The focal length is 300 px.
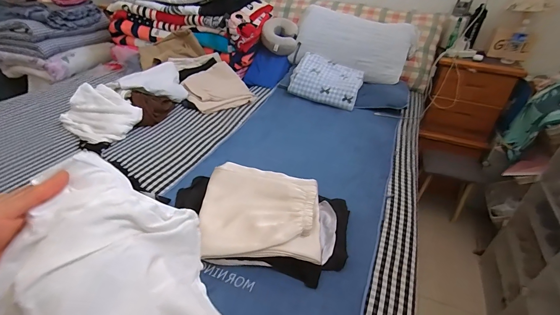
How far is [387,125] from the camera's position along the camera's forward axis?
150.9 centimetres

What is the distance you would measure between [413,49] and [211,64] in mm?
1189

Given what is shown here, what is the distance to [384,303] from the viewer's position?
2.414 feet

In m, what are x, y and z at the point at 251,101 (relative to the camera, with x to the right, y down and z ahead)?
(-0.145, -0.289, 1.557)

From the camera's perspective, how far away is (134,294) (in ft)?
0.85

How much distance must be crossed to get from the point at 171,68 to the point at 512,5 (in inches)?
73.82

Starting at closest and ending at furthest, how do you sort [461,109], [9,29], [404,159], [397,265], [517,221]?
1. [397,265]
2. [404,159]
3. [517,221]
4. [461,109]
5. [9,29]

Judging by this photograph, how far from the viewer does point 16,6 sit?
2.12 m

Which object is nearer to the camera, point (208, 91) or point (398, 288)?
point (398, 288)

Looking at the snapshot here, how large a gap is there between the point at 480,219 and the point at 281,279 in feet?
5.35

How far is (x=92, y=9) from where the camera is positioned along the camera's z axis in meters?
2.24

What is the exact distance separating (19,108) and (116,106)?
0.51 metres

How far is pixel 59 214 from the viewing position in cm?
25.9

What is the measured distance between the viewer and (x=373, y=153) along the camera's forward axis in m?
1.28

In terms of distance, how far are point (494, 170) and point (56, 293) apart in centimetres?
218.4

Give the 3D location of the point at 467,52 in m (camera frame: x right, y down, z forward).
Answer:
(1.074, -0.604, 1.749)

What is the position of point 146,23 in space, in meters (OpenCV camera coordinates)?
(-0.805, -0.808, 1.839)

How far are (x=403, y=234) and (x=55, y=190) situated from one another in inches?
36.55

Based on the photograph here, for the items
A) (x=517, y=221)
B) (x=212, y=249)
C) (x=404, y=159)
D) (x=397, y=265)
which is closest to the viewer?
(x=212, y=249)

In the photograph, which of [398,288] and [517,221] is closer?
[398,288]

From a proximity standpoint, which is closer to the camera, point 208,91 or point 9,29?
point 208,91

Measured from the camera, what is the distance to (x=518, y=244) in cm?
149.8

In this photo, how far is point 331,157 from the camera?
4.059ft
